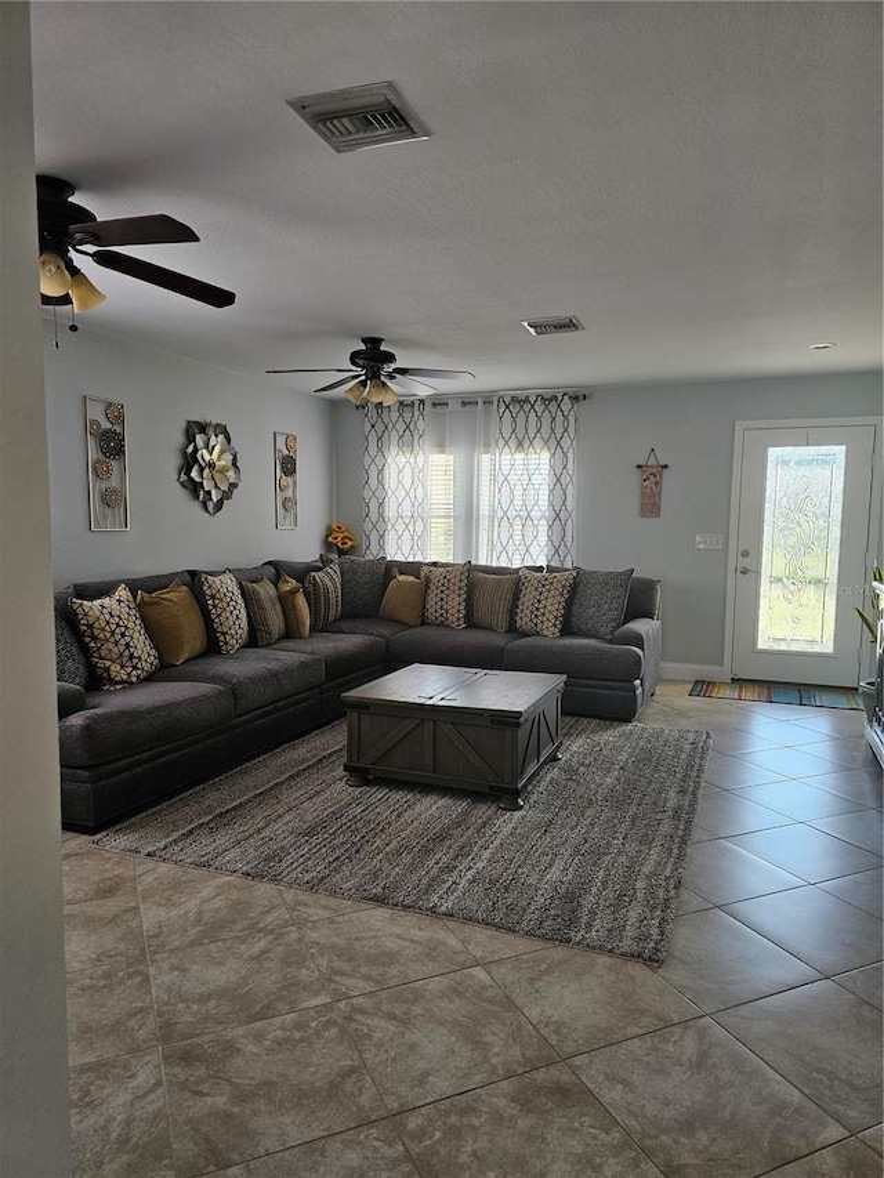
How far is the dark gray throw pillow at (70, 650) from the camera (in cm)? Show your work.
Edge pixels: (58, 610), (61, 683)
Actual span ≈ 35.7 cm
Span in the image = √((61 − 58)² + (683 − 610)²) = 73 px
Focal length ≈ 790 px
Distance = focal length × actual span ÷ span in the image = 790 × 35.7 ÷ 73 = 386.3 cm
